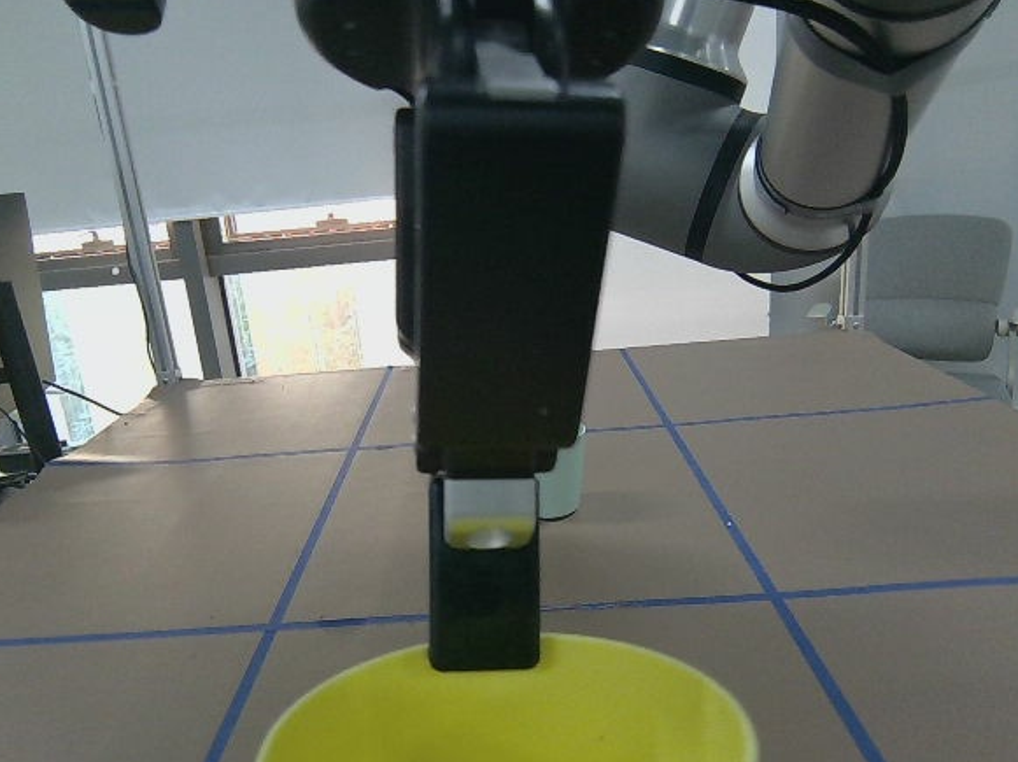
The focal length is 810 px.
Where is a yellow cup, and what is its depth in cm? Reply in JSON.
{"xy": [614, 738], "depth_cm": 15.6}
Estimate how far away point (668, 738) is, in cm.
15.2
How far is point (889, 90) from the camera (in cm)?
34.5
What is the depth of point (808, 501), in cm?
79.1
